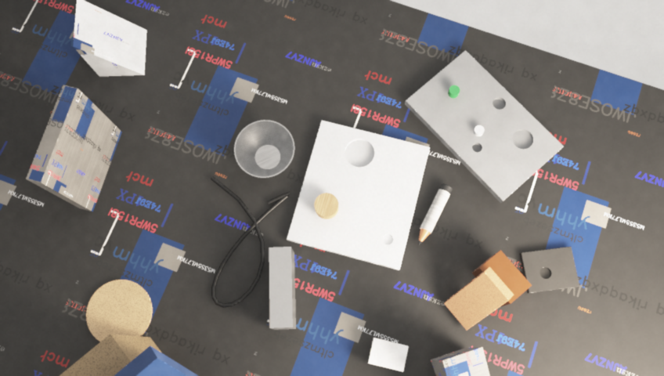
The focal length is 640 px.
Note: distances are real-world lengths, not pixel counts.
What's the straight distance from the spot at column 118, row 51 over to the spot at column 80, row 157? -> Approximately 7.4 in
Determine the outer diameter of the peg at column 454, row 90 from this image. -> Approximately 0.6 in
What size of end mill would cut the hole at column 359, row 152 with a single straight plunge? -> Approximately 1.7 in
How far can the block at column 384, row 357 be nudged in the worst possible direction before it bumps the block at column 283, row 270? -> Approximately 4.1 in
